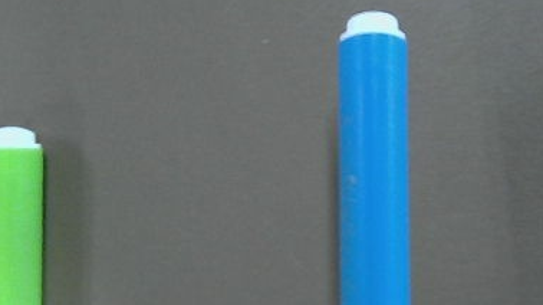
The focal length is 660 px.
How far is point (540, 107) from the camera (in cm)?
18.2
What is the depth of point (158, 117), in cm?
19.5
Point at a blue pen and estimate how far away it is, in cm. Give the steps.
Pixel: (374, 48)
Endpoints: (341, 264), (409, 263)
Span in the image = √((409 - 341)² + (264 - 263)²) = 68 px
True span ≈ 1.4 cm
Distance from the camera = focal length · true span / span in the image = 660 · 1.4 / 68 = 13.6 cm
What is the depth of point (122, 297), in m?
0.194
